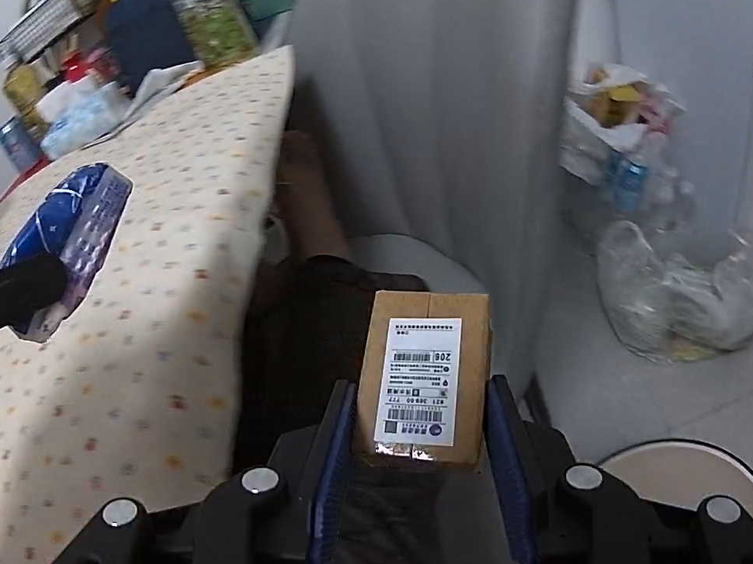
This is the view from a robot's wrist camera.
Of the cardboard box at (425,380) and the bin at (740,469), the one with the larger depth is the bin.
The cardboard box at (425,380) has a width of 1.2 in.
